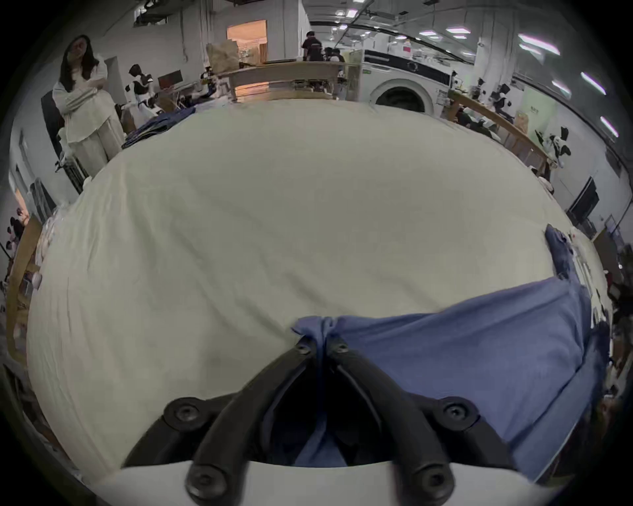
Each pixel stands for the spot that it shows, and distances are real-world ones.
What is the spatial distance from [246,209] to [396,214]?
0.504 ft

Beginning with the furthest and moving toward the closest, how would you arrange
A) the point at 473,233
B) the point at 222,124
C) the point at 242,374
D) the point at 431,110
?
the point at 431,110 > the point at 222,124 > the point at 473,233 > the point at 242,374

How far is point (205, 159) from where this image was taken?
24.6 centimetres

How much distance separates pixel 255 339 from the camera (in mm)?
112

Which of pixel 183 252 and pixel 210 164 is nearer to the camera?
pixel 183 252

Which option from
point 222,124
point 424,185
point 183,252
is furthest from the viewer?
point 222,124

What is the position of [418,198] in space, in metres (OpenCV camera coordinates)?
(0.122, -0.067, 0.200)

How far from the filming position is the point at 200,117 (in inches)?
17.73

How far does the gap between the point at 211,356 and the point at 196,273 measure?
0.069 meters

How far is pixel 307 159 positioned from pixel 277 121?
222mm

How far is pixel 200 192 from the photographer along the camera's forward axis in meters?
0.195

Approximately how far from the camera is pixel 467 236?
170 millimetres

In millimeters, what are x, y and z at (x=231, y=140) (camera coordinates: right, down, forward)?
(-161, -213, 288)

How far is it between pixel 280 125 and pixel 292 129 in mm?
45

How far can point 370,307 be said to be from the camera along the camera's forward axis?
0.412 ft

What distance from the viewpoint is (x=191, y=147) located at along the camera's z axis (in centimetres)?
28.5

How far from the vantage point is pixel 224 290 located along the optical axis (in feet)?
0.426

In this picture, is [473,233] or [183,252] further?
[473,233]

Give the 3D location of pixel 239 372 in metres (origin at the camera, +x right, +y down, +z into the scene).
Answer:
(-0.050, 0.077, 0.099)

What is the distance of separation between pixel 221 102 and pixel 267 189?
3.650 meters

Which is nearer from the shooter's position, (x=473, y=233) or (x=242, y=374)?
(x=242, y=374)

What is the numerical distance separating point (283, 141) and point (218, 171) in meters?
0.120

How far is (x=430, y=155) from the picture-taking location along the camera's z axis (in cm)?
28.4
